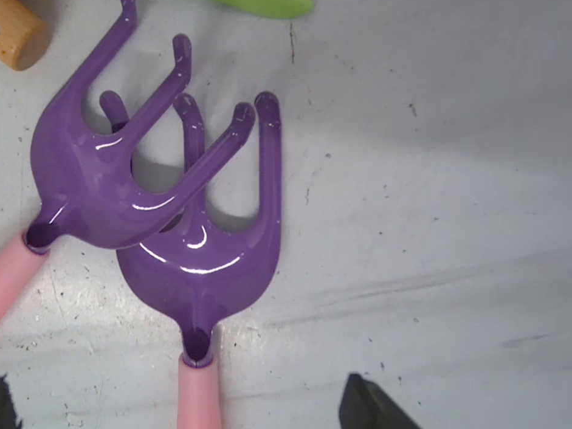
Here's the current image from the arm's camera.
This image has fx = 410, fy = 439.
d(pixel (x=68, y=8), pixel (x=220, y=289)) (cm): 12.8
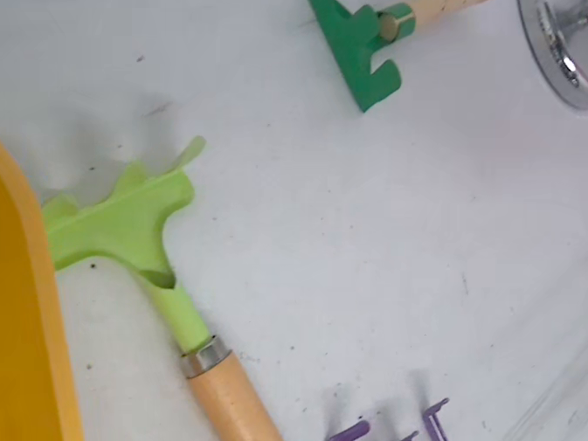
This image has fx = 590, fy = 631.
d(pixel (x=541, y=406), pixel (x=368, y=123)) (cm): 23.0
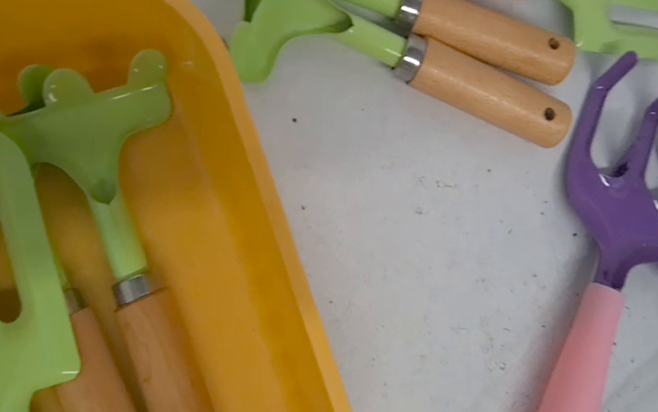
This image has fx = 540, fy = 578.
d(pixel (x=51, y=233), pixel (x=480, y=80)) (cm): 18.9
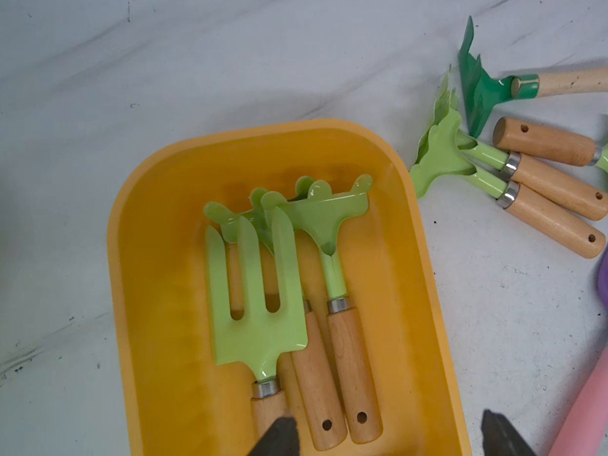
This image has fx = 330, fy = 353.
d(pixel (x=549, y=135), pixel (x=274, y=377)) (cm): 25.2
